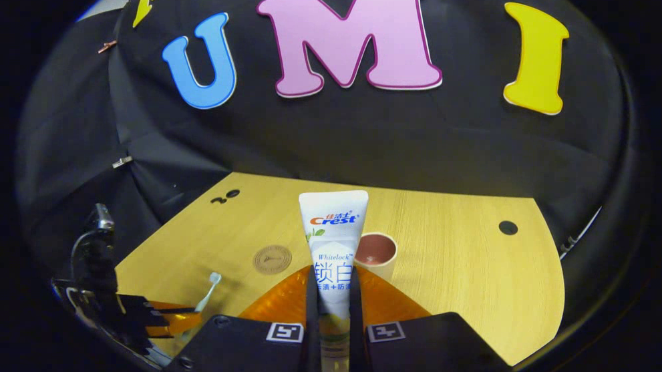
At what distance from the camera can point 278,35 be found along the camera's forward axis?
0.340 m

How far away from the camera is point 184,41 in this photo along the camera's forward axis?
36.2cm

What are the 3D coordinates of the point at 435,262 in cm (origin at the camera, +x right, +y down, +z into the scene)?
(20.2, 17.3, 36.3)

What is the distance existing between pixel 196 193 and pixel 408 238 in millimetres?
881

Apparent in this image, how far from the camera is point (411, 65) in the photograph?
0.330 metres

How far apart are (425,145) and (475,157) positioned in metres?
0.132

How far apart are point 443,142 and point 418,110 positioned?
0.105 metres

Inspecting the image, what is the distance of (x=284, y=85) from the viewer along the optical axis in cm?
43.1

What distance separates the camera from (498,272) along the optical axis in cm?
29.3

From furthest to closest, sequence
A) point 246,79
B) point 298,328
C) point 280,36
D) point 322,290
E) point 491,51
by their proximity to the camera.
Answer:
point 246,79 → point 280,36 → point 491,51 → point 322,290 → point 298,328

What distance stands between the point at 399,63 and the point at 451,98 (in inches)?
5.22

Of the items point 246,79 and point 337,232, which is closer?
point 337,232

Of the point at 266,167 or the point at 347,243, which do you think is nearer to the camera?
the point at 347,243

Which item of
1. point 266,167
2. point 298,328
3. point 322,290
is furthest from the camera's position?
point 266,167

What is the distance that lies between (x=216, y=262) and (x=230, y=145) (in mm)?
428

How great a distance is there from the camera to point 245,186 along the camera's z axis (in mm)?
745

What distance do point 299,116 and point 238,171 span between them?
43.6cm

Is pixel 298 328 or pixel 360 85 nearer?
pixel 298 328

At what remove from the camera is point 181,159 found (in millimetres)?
750

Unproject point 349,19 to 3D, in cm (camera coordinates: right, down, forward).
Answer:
(3.6, -35.4, 28.8)

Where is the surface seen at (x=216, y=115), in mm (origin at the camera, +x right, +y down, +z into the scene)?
(-351, -240, 562)

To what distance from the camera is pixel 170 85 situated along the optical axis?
0.491 m

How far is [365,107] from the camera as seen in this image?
1.408 feet
